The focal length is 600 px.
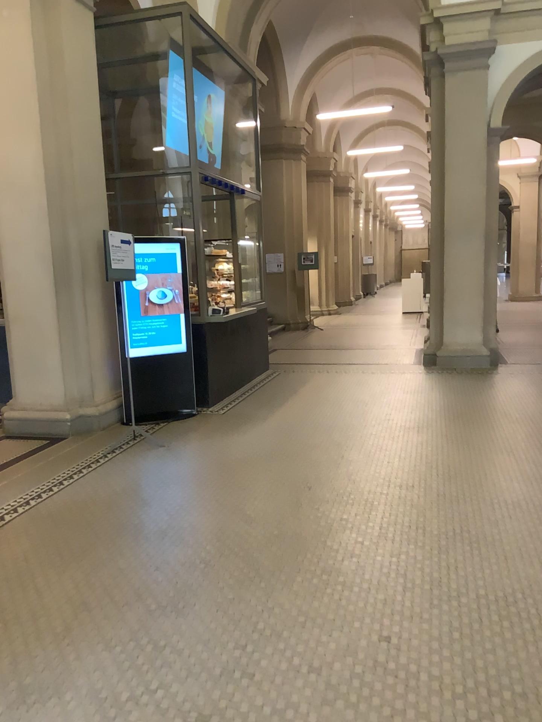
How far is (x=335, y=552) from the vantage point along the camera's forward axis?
10.2 ft

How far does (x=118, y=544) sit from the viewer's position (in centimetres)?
327

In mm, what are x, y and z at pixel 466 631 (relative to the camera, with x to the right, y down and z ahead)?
(774, 1091, 2402)

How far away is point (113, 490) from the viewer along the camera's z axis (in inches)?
160

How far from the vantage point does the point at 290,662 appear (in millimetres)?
2262

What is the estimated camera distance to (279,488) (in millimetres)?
4027

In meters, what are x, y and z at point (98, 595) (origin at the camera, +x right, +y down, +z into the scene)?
(-0.80, 1.09, 2.77)

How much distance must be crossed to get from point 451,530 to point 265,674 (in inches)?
59.4

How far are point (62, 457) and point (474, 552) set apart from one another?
328 centimetres

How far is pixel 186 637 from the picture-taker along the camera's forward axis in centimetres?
243

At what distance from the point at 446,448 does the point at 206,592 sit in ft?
8.27

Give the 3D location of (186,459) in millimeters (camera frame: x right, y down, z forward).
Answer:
(-667, 784, 4672)

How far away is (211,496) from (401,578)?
1.48m

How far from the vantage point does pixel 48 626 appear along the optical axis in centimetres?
256

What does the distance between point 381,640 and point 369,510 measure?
1275 mm

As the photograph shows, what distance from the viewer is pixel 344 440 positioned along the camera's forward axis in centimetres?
498

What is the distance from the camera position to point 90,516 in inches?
144
